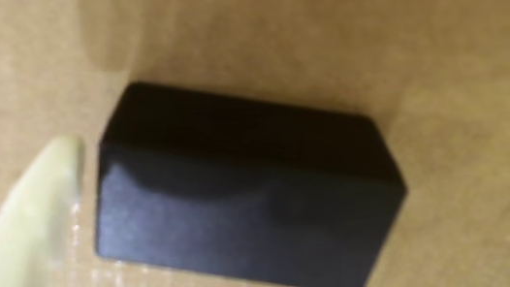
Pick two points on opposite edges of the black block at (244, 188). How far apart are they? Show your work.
Actual span ~ 3.5 cm
Edge pixels: (99, 167), (397, 212)
Apparent span = sqrt((397 - 99)**2 + (212 - 167)**2) = 301 px
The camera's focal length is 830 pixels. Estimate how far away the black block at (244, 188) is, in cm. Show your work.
Depth = focal length * actual span / apparent span = 830 * 3.5 / 301 = 9.7 cm
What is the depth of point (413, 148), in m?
0.11
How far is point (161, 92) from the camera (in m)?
0.11
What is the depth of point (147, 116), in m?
0.10
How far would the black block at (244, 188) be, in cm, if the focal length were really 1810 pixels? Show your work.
Depth = focal length * actual span / apparent span = 1810 * 3.5 / 301 = 21.0 cm
